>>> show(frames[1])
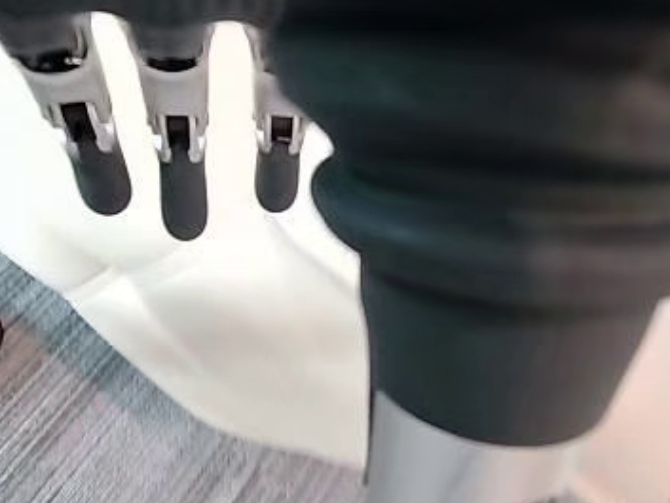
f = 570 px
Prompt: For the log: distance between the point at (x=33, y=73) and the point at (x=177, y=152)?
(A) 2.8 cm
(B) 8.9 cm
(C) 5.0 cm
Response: (C) 5.0 cm

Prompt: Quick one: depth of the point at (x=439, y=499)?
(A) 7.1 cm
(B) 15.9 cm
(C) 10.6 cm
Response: (A) 7.1 cm

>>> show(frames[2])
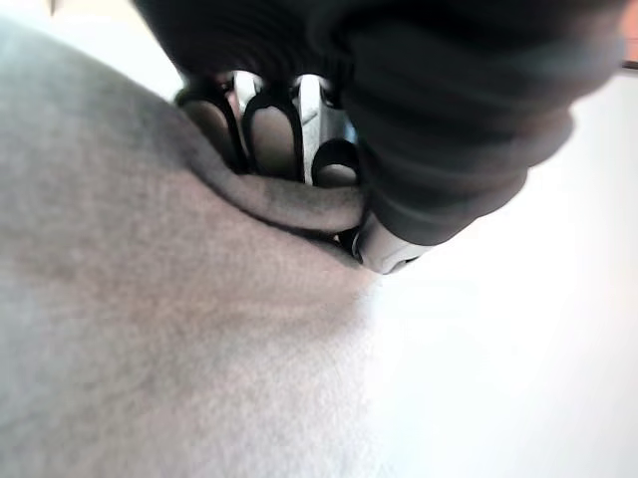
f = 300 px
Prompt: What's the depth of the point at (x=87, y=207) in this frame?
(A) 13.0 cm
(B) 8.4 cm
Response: (B) 8.4 cm

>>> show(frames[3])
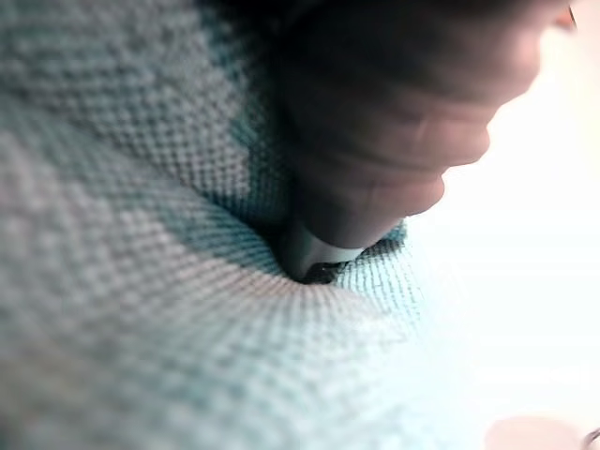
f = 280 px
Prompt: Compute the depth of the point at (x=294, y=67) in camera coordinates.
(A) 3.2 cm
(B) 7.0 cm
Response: (B) 7.0 cm

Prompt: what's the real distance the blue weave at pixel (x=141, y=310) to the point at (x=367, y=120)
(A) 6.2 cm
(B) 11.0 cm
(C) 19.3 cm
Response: (A) 6.2 cm

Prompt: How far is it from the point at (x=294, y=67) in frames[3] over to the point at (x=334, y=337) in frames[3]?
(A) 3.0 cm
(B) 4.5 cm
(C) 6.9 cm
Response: (C) 6.9 cm

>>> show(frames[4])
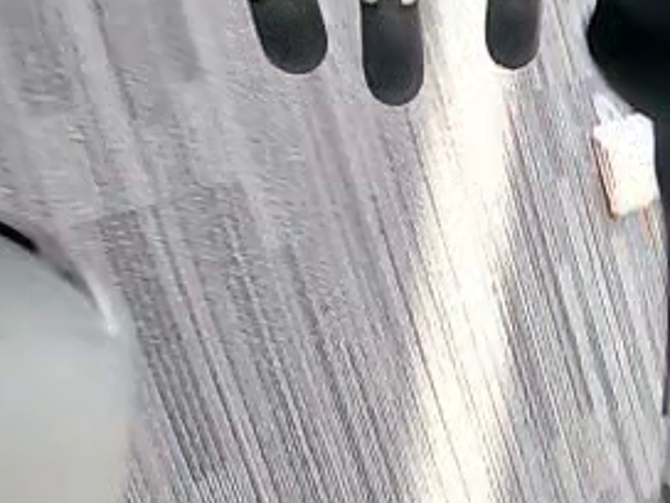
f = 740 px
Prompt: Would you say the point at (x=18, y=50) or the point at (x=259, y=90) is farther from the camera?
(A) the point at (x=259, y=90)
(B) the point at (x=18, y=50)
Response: (A) the point at (x=259, y=90)

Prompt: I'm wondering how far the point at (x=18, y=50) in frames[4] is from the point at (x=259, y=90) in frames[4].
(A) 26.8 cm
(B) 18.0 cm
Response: (B) 18.0 cm

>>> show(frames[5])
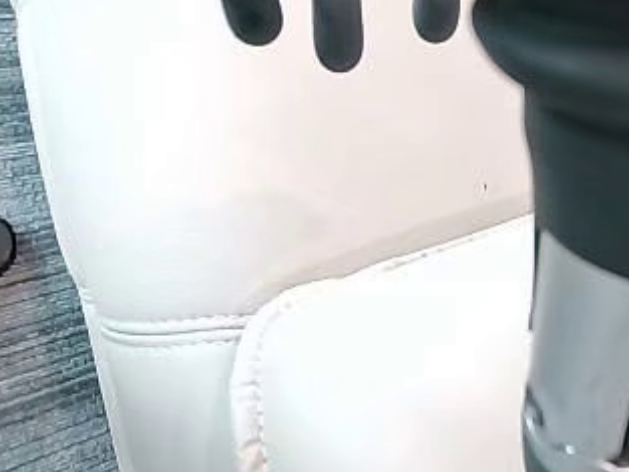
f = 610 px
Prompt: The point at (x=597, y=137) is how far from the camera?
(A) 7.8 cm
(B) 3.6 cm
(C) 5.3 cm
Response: (C) 5.3 cm

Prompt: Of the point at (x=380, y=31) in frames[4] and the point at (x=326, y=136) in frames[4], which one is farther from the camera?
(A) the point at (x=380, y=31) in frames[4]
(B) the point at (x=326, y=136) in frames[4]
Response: (B) the point at (x=326, y=136) in frames[4]

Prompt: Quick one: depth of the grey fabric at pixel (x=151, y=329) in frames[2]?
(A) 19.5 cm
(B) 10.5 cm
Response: (B) 10.5 cm

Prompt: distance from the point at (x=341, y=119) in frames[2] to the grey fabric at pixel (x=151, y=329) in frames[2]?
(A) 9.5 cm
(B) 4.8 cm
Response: (A) 9.5 cm

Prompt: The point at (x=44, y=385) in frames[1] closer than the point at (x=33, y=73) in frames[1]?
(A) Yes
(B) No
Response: (B) No

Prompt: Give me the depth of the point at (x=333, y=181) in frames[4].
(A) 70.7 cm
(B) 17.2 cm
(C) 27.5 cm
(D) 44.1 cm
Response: (A) 70.7 cm

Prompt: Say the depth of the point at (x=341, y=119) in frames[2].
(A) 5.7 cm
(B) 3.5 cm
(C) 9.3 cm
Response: (C) 9.3 cm

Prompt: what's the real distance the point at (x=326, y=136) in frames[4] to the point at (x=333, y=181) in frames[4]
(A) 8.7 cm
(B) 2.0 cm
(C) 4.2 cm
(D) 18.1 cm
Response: (C) 4.2 cm

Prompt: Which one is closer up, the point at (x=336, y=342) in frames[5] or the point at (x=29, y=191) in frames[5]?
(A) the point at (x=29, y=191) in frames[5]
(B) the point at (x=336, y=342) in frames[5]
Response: (B) the point at (x=336, y=342) in frames[5]

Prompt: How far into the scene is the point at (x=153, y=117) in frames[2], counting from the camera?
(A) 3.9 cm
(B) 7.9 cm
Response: (B) 7.9 cm

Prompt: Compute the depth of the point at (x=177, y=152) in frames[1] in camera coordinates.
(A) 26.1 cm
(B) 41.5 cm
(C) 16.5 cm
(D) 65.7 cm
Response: (C) 16.5 cm

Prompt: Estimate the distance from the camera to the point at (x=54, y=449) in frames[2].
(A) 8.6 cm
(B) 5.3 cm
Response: (A) 8.6 cm

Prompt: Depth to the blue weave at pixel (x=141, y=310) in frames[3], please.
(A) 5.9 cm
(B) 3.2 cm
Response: (A) 5.9 cm

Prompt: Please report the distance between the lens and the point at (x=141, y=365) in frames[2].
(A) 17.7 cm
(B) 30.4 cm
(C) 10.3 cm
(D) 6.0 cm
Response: (C) 10.3 cm

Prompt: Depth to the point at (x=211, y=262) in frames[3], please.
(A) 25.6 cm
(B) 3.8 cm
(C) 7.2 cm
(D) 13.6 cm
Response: (C) 7.2 cm

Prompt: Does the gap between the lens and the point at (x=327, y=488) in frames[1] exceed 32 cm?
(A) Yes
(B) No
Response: (A) Yes

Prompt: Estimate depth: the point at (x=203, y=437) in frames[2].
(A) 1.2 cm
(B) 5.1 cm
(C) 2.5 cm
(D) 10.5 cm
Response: (D) 10.5 cm

